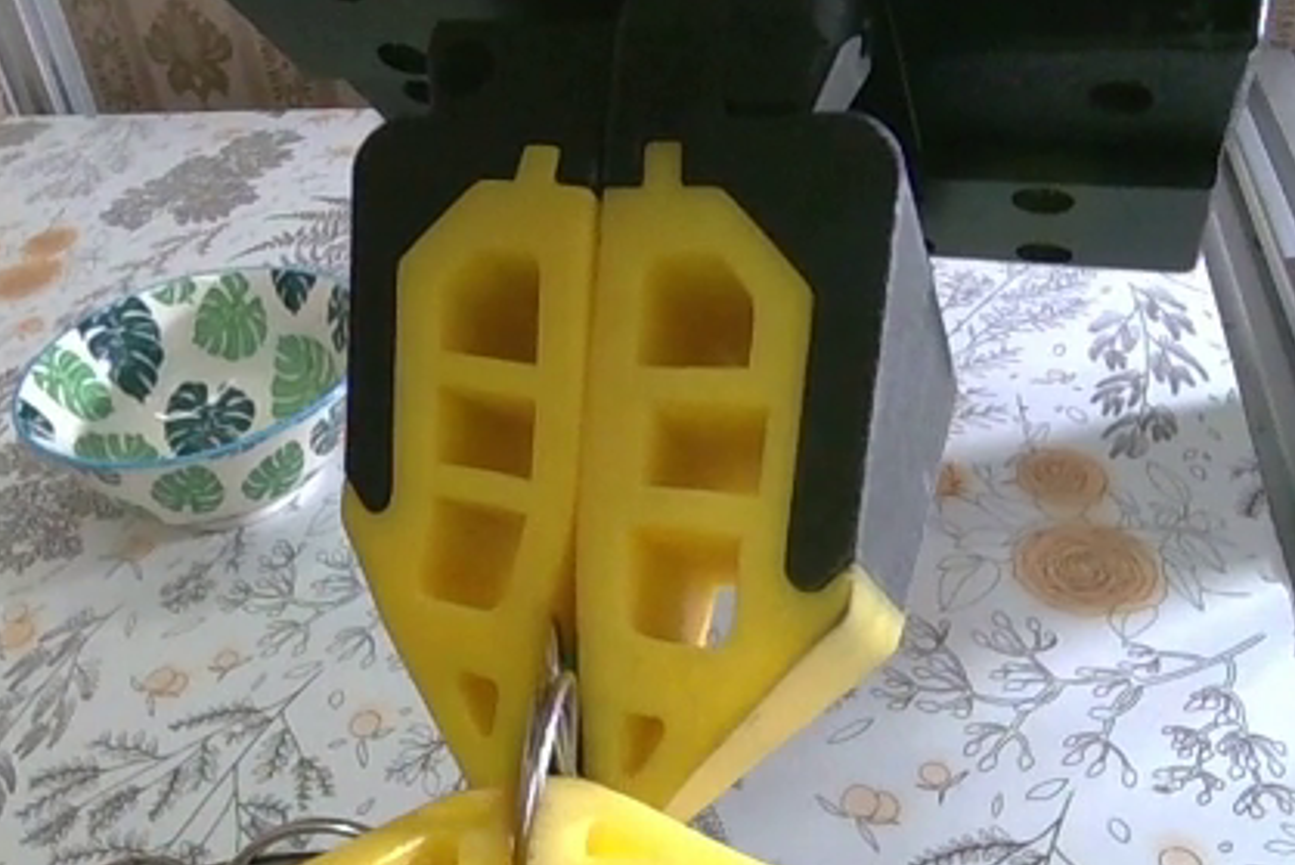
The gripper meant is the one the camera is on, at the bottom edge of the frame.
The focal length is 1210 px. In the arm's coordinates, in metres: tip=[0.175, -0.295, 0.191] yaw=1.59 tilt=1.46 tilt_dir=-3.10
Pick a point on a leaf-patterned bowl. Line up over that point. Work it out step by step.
Leaf-patterned bowl: at (190, 392)
Spot straight below the gripper: below the image
Gap right in the image ≈ -0.146 m
Gap up in the image ≈ 0.328 m
Image right, in the arm's axes = (cos(yaw), sin(yaw)) = (cos(1.59), sin(1.59)) = (-0.019, 1.000)
Image up, in the arm's axes = (-sin(yaw), cos(yaw)) = (-1.000, -0.019)
Move = gap right · image right + gap up · image up = -0.146 · (-0.019, 1.000) + 0.328 · (-1.000, -0.019) = (-0.325, -0.152) m
Target = tip + move = (0.175, -0.295) + (-0.325, -0.152) = (-0.150, -0.447) m
Length of the move = √((-0.325)² + (-0.152)²) = 0.359 m
Lined up before the move (within 0.02 m)? 0.359 ≥ 0.02, so no
